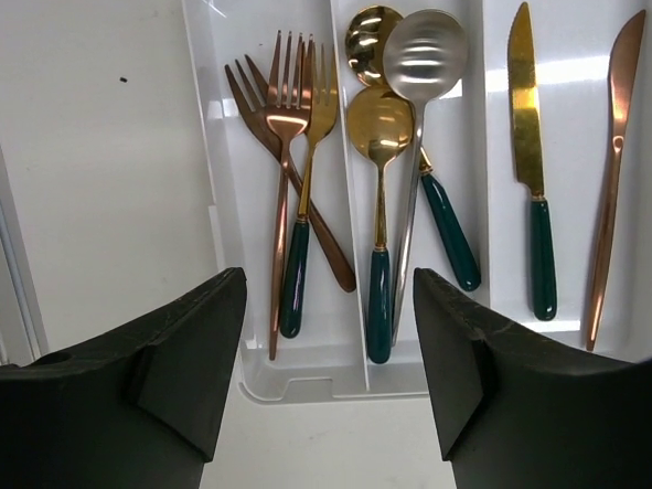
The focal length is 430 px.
need to line the fingers up with the silver utensil at <426, 46>, which way, left or right? -> Right.
need to line the fingers up with the gold knife at <628, 44>, which way, left or right? -> Right.
need to line the fingers up with the gold spoon at <380, 118>, which way, left or right? -> Right.
